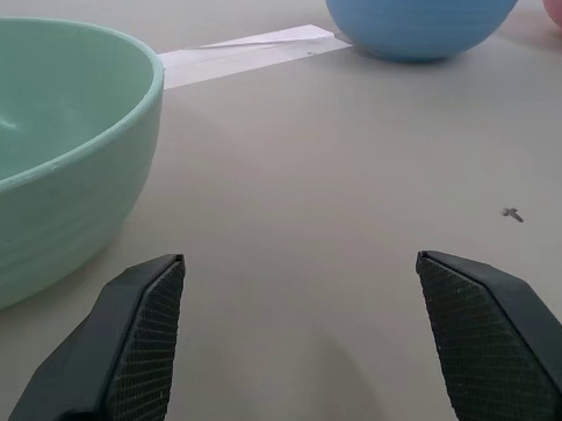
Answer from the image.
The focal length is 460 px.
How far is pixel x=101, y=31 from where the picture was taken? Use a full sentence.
The estimated depth of pixel x=101, y=31 from the camera is 17.9 cm.
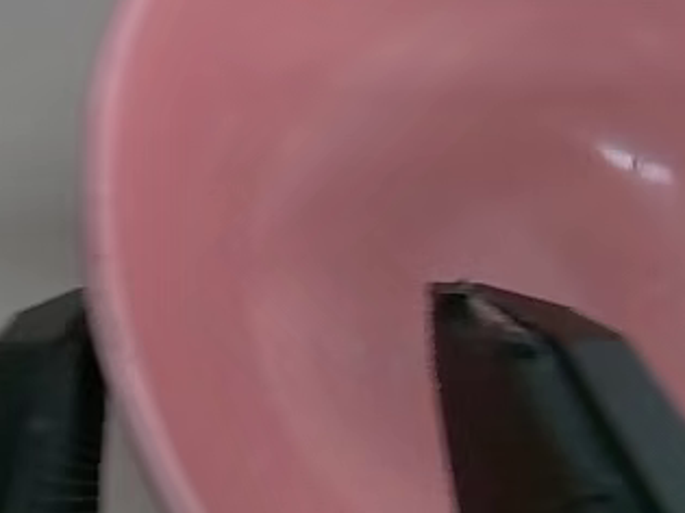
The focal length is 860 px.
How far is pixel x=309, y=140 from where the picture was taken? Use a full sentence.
The estimated depth of pixel x=309, y=140 from the camera is 13.6 cm.
